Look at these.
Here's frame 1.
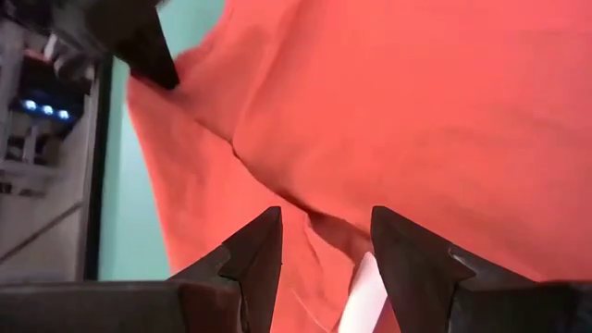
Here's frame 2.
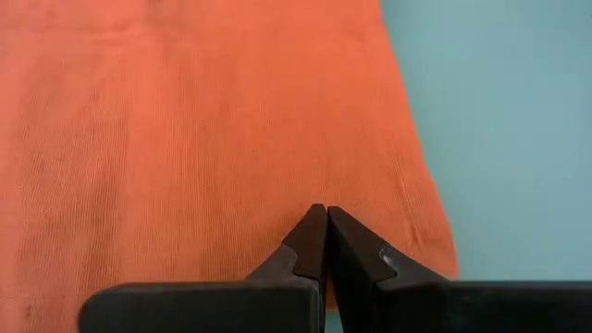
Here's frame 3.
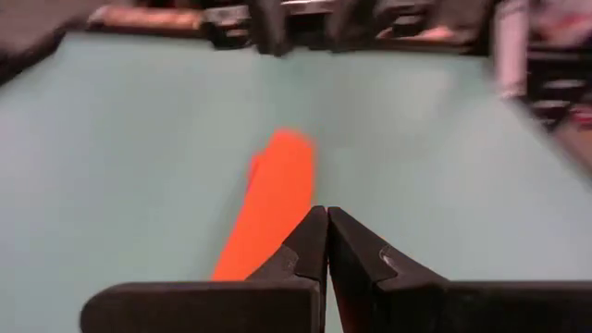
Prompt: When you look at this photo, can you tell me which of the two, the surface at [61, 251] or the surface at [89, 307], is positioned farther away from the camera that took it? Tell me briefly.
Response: The more distant is the surface at [61, 251].

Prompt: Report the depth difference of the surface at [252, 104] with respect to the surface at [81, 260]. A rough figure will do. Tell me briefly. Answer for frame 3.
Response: My estimate is 189 mm.

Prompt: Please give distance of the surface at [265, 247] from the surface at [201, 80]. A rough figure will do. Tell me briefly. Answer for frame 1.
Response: Around 214 mm, point to point.

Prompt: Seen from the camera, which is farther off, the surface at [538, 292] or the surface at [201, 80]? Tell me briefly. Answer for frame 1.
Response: The surface at [201, 80], it's more distant.

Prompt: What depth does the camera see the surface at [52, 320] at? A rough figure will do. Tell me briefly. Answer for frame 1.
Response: It's 37 mm away.

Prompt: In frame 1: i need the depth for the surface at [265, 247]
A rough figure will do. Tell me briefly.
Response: Approximately 78 mm.

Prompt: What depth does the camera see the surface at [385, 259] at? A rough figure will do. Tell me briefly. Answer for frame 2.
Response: It's about 67 mm away.

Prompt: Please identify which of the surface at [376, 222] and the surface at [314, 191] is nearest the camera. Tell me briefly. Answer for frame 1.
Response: The surface at [376, 222], by the look of it.

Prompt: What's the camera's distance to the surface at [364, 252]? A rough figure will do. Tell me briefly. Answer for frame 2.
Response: Maybe 71 mm.

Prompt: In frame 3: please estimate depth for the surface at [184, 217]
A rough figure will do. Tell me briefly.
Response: Depth: 283 mm.

